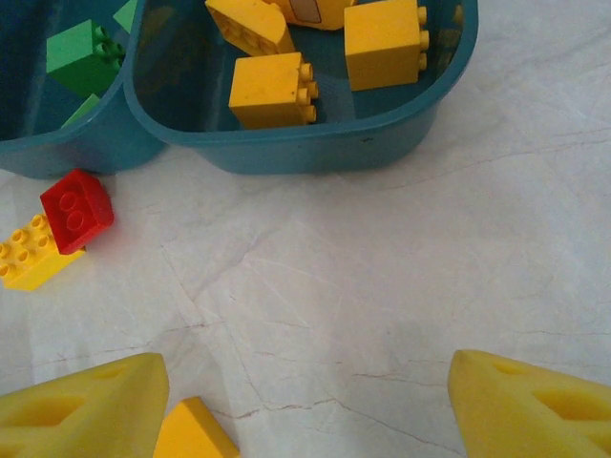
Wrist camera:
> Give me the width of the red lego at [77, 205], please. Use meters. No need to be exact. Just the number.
0.04
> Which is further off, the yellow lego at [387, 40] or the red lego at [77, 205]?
red lego
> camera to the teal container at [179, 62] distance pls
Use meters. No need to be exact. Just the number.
0.22
